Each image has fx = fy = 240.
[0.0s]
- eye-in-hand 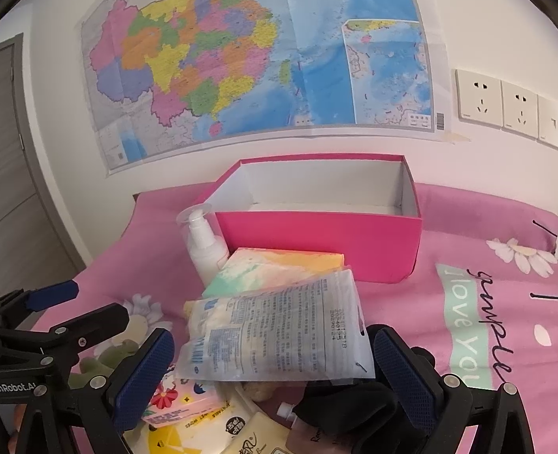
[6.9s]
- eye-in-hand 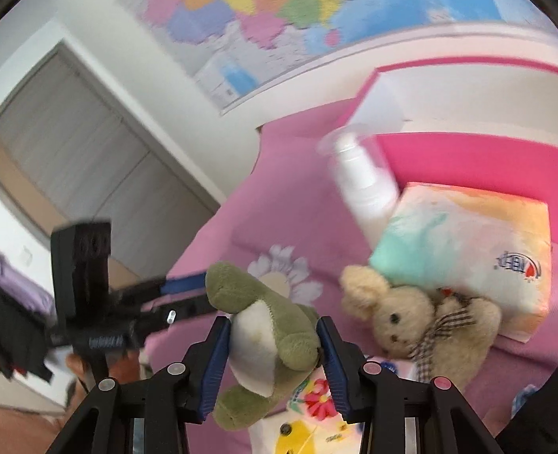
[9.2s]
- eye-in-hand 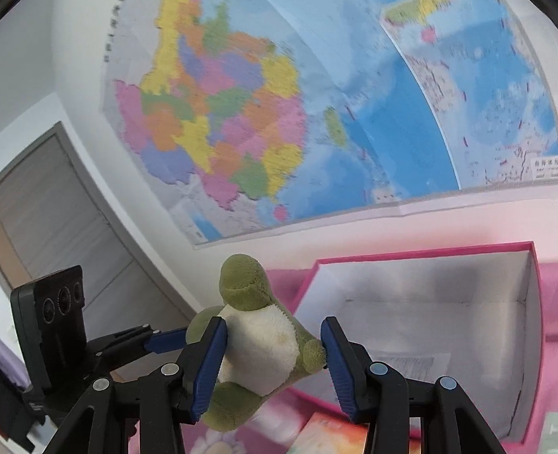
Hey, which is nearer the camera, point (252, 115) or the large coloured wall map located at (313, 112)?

large coloured wall map located at (313, 112)

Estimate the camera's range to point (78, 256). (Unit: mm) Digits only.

1045

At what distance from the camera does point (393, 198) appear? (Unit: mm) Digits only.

253

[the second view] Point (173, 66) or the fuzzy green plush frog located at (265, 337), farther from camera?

point (173, 66)

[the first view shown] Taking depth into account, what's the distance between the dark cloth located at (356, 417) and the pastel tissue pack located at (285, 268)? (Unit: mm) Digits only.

150

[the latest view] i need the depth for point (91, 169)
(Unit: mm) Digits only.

1148

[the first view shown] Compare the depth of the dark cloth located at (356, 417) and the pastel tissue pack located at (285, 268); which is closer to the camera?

dark cloth

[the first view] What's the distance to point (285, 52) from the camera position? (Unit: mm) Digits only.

332

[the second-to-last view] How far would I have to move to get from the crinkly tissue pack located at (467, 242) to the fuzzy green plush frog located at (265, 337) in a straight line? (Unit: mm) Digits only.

125

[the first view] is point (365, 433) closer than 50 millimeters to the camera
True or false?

False.

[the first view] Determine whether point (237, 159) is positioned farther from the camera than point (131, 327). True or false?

True.

